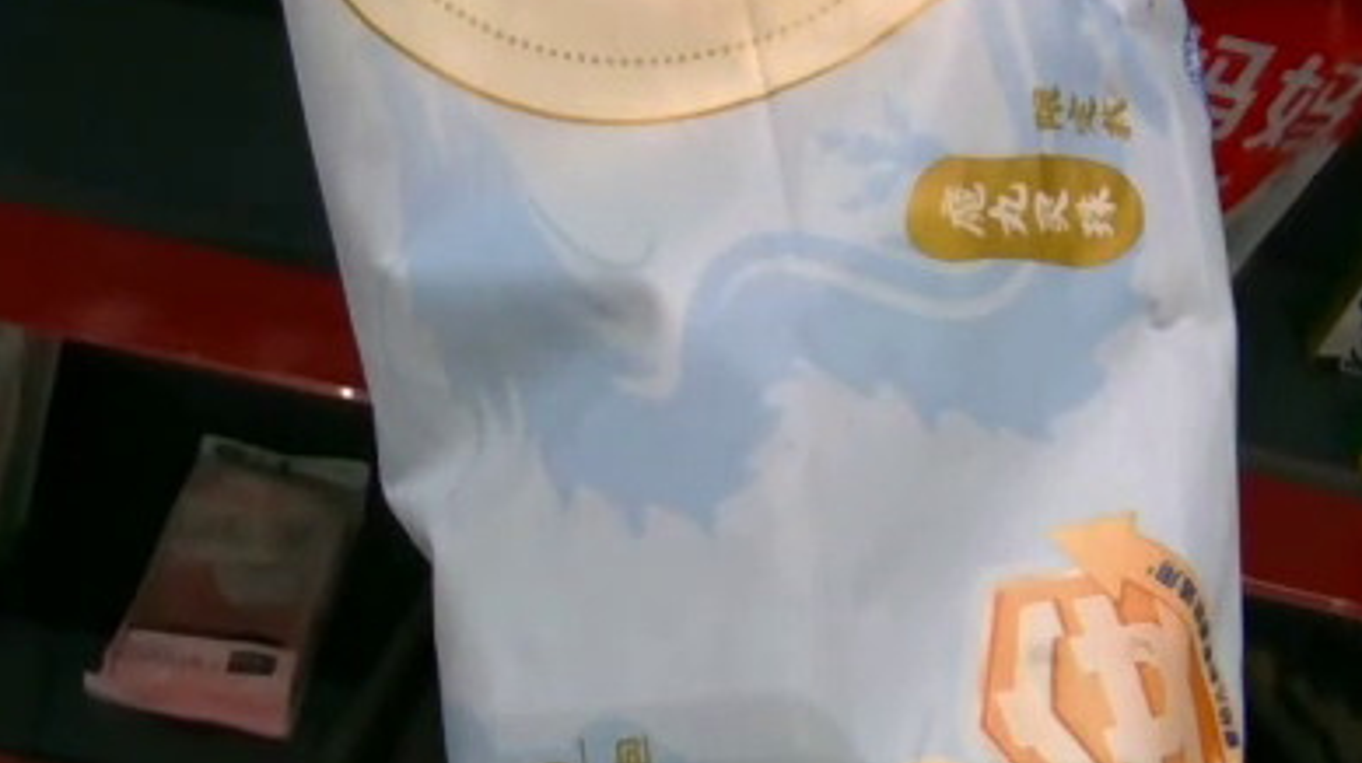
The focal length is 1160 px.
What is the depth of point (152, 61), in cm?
42.9
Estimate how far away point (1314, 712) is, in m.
0.786
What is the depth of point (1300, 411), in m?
0.399
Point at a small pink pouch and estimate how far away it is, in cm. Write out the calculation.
Pixel: (211, 645)
Edges: (154, 556), (321, 609)
Size in pixels = sqrt((321 - 154)^2 + (609 - 556)^2) = 175 px
True size: about 11.5 cm
Distance from the camera = focal length * true size / size in pixels = 1160 * 11.5 / 175 = 76.2 cm
